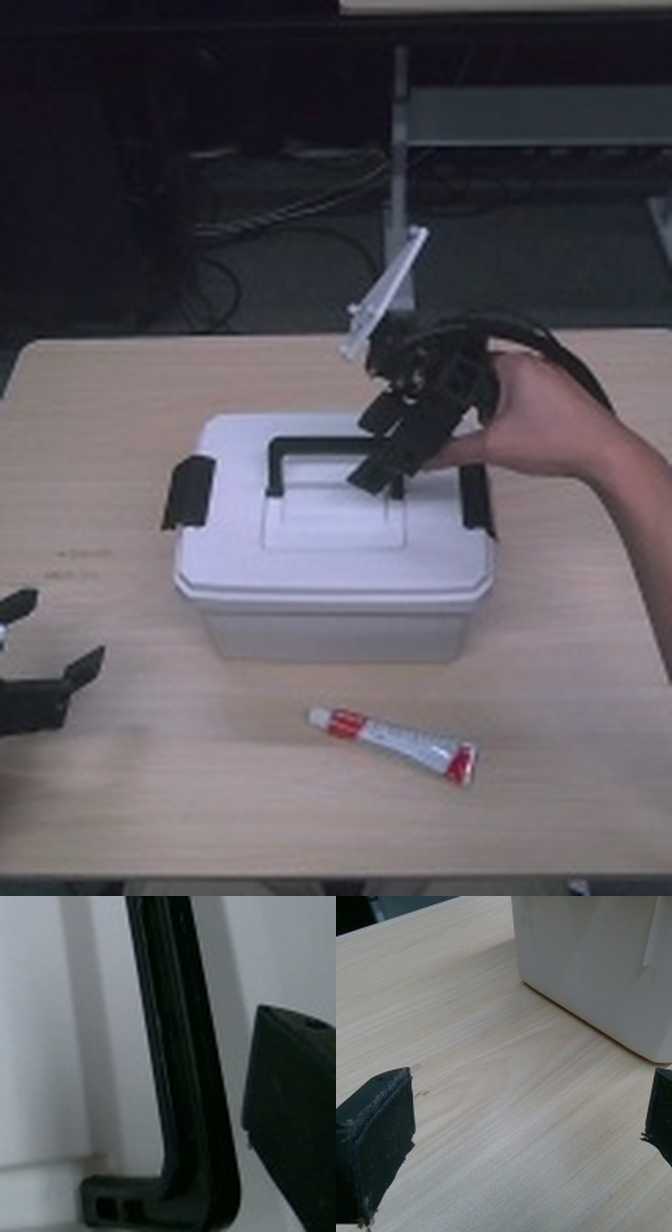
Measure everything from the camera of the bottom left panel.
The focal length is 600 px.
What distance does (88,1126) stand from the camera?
143mm

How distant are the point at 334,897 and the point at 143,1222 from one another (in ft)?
0.309

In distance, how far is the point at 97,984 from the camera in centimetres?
14.8

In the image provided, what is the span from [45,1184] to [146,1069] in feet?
0.121

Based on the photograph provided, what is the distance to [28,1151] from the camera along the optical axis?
0.141 meters

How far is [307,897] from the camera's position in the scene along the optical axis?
0.158 metres

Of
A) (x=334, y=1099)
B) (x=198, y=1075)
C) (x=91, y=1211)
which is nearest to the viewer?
(x=334, y=1099)

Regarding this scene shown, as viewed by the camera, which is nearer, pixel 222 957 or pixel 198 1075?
pixel 198 1075

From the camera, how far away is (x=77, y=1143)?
14.3 cm

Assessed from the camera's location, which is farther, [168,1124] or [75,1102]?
[75,1102]

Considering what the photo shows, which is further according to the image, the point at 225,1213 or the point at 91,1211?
the point at 91,1211

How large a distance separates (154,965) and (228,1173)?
3.9 centimetres

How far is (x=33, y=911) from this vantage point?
148mm

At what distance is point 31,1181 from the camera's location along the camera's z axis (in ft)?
0.471

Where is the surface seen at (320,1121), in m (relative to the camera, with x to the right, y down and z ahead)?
(0.019, 0.007, 0.085)

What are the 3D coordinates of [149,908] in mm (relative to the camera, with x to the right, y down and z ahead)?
(-4, -30, 115)

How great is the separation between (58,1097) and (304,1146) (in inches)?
2.77

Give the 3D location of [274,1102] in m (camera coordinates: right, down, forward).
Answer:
(0.015, 0.005, 0.096)

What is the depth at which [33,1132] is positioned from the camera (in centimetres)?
14.2

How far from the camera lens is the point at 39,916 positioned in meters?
0.148

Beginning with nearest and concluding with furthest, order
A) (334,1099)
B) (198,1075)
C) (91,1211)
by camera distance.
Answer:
(334,1099), (198,1075), (91,1211)
